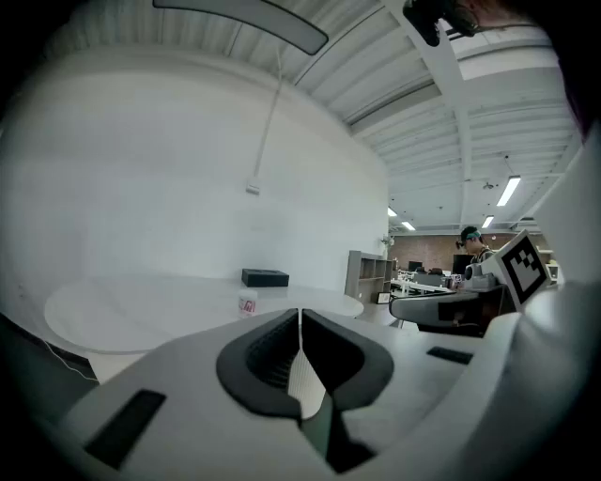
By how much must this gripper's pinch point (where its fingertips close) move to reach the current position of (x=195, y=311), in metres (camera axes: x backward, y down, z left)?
(-0.229, 0.158, 0.316)

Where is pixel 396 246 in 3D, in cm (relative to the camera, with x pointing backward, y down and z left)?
(-485.8, 24.2, -374.8)

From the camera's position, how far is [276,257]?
0.916 meters

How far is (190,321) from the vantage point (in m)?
0.283

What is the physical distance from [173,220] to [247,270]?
483 mm

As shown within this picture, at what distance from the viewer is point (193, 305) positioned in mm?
365

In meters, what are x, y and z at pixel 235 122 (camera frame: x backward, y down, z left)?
(-0.737, -0.789, 0.431)

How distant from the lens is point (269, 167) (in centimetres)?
89.0

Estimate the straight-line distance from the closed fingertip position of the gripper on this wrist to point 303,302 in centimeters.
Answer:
50.2

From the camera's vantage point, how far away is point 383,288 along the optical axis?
5.284 feet

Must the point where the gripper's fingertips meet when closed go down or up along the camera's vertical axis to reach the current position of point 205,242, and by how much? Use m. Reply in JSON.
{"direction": "up", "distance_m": 0.040}

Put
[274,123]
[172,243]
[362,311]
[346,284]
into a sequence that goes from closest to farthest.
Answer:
[362,311] < [172,243] < [274,123] < [346,284]

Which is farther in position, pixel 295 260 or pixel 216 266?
pixel 295 260

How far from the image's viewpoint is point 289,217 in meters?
0.977

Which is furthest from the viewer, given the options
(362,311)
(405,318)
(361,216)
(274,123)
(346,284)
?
(361,216)

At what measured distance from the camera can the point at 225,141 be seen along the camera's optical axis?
717 millimetres

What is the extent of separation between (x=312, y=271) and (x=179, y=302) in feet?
2.868

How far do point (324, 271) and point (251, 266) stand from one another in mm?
612

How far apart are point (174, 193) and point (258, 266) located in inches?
24.97

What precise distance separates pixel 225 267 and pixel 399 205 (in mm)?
4310

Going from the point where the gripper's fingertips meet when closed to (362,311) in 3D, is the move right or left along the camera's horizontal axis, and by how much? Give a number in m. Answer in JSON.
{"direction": "right", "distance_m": 0.248}

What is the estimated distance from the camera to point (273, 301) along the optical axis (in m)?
0.545

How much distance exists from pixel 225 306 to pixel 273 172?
2.776 ft

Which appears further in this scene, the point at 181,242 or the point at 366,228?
the point at 366,228

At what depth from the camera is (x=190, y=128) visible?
58.3cm

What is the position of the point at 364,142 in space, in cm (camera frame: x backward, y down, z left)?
(-166.4, -138.7, -91.8)

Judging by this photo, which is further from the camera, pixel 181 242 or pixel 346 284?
pixel 346 284
